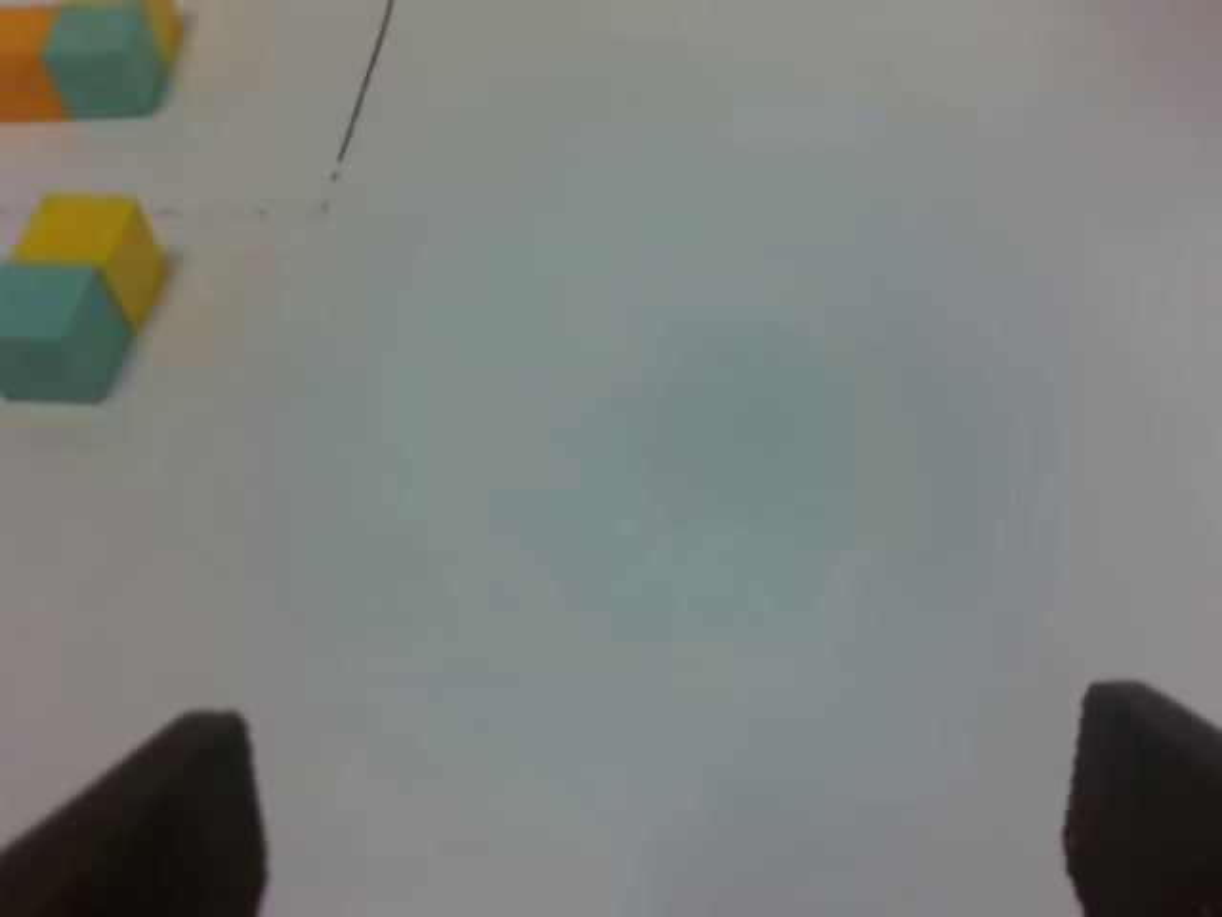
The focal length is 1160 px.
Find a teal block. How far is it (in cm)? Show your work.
Pixel: (65, 335)
Edge pixels: (64, 264), (64, 402)
Size in pixels = 402 - 264 = 138 px
Physical size ≈ 5.1 cm
Depth = focal length · physical size / size in pixels = 1160 · 5.1 / 138 = 42.9 cm
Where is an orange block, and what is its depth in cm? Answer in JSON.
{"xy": [27, 86], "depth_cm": 53.4}
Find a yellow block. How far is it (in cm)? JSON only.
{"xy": [104, 234], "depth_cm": 44.8}
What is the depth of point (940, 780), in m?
0.35
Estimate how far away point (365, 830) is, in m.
0.34
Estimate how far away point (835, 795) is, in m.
0.35
